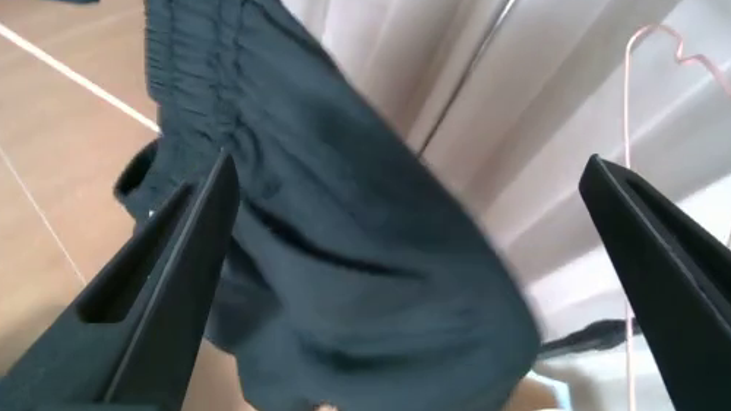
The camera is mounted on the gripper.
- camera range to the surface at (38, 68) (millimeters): 1426
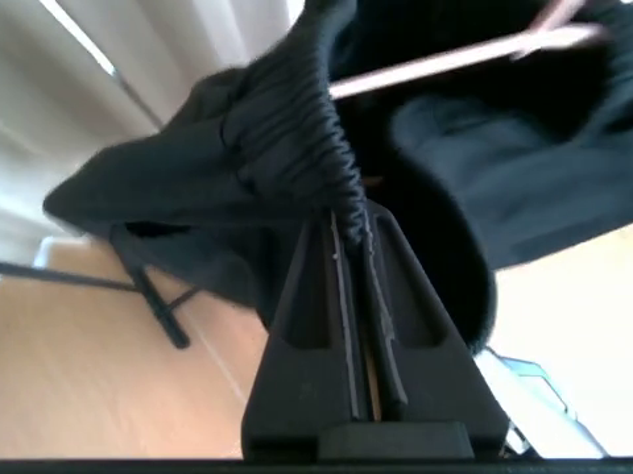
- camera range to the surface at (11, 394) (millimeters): 1246
